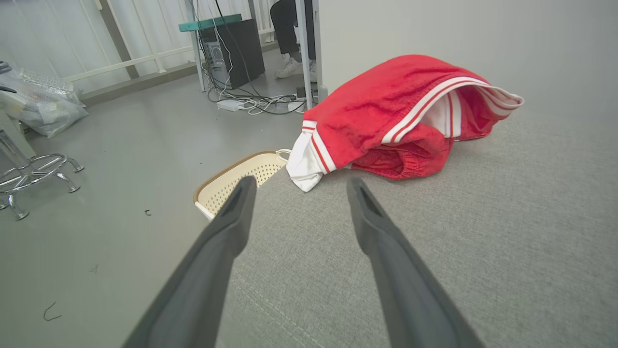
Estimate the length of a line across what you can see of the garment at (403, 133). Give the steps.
Real size ≈ 14.3 cm
Edges: (370, 69), (426, 175)
Apparent size = √((426 - 370)² + (175 - 69)²) = 120 px
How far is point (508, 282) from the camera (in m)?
0.169
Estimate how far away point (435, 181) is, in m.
0.259
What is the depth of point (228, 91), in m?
1.605
